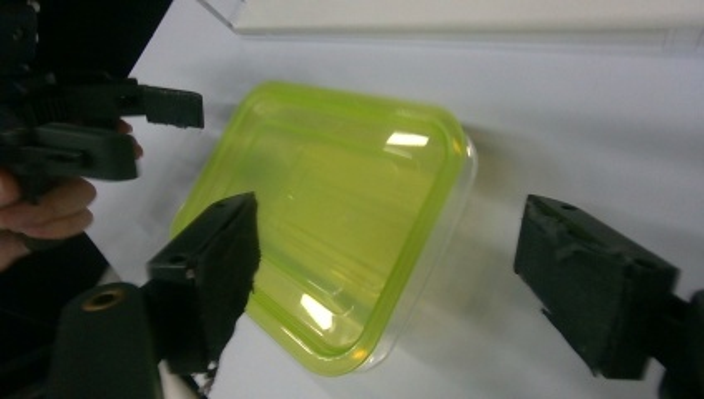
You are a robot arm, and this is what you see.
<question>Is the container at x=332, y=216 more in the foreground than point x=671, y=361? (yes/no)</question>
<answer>No</answer>
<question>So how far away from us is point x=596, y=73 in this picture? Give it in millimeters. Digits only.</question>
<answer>162</answer>
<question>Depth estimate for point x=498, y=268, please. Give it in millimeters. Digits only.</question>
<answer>157</answer>
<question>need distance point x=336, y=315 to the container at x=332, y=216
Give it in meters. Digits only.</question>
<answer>0.056</answer>
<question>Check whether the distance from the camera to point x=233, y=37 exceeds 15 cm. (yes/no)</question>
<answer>Yes</answer>
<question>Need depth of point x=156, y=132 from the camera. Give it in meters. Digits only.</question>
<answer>0.386</answer>
